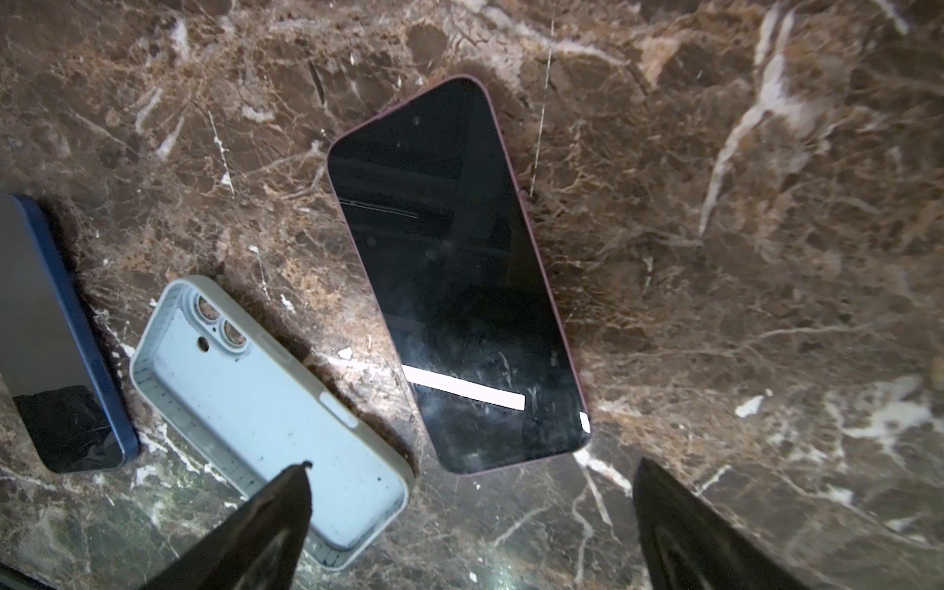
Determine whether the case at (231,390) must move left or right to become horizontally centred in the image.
Right
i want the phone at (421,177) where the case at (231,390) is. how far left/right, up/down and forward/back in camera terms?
0.105 m left, 0.090 m down, 0.041 m forward
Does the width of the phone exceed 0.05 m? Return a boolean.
True
